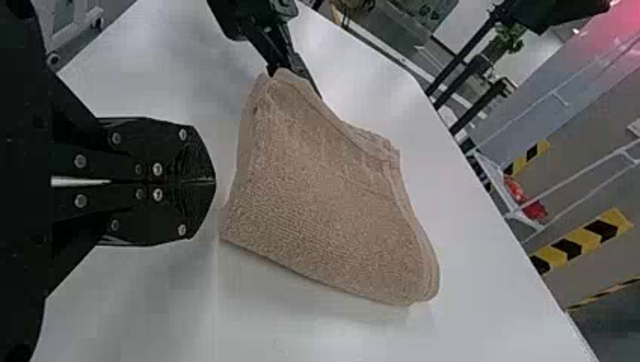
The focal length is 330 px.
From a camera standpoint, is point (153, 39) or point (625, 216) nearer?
point (153, 39)

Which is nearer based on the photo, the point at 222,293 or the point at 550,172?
the point at 222,293

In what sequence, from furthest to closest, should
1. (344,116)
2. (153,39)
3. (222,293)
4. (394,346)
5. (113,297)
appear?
(344,116) → (153,39) → (394,346) → (222,293) → (113,297)

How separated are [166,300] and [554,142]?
2.459m

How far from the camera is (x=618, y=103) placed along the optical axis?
183.8 centimetres

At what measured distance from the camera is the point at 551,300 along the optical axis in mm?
434

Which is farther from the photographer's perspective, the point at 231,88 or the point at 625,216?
the point at 625,216

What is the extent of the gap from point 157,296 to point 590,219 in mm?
2211

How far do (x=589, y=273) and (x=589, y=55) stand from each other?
1.389 meters

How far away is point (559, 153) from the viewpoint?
6.642 feet

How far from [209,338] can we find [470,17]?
1010.6 cm

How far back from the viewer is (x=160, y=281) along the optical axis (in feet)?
0.596

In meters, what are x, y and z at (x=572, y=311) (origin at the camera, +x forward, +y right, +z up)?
(2.645, 2.020, -1.076)

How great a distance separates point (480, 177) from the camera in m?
2.471

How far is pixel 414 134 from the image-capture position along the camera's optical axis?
582mm

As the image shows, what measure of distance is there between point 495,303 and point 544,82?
8.120 feet

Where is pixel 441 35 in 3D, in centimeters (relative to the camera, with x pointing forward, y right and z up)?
(891.2, 318.8, 394.8)

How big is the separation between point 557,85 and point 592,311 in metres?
2.091

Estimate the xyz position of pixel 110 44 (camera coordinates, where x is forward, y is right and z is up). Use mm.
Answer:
(298, -197, 124)

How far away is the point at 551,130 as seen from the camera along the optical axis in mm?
2113

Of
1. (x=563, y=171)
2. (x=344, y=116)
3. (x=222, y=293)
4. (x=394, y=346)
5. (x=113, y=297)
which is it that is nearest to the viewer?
(x=113, y=297)

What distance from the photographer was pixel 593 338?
2.528m

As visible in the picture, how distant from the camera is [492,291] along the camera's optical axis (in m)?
0.369
